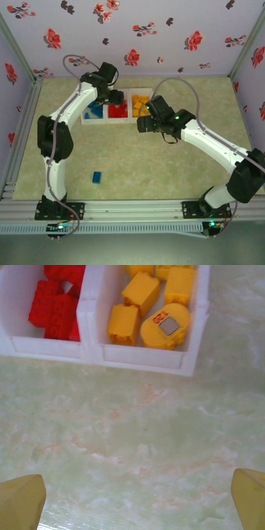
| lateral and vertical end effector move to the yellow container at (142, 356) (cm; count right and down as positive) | 0.9, -1.2 |
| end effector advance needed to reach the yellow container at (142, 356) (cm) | 17.4 |
